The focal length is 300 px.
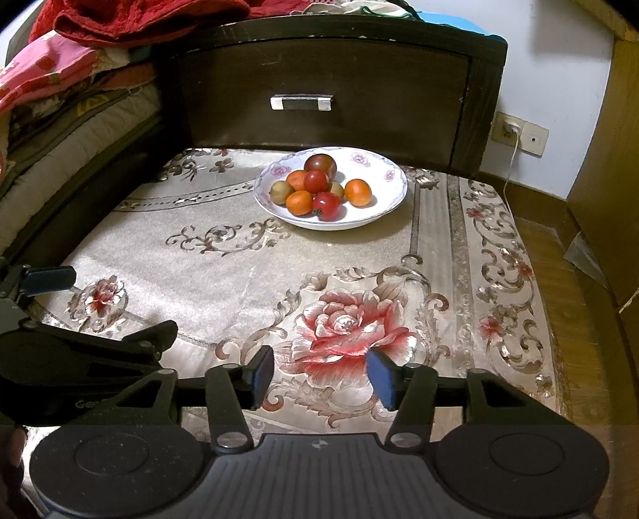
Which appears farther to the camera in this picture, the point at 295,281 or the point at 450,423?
the point at 295,281

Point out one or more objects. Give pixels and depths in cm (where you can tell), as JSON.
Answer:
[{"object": "fruits", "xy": [320, 188], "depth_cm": 31.8}, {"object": "bowl", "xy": [389, 198]}]

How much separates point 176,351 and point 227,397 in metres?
0.181

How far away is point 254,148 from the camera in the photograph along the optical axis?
1.503 feet

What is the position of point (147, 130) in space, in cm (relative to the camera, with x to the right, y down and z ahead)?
(-31.6, -27.3, 41.6)

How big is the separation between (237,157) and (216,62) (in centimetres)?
16.7

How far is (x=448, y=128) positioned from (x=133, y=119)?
0.504 meters

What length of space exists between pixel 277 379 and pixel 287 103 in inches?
14.26

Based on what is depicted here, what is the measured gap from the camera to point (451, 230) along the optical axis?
31.5 centimetres

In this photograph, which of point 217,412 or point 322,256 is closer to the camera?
point 217,412

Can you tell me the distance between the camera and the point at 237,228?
1.081ft

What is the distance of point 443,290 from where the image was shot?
10.16 inches

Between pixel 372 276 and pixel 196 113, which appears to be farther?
pixel 196 113

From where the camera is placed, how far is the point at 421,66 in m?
0.293

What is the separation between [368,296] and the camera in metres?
0.259

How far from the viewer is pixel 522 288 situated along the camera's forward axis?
0.254 m

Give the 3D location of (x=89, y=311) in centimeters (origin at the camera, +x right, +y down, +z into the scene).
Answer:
(-25.1, 3.3, 24.6)

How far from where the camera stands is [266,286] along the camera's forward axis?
0.891 feet
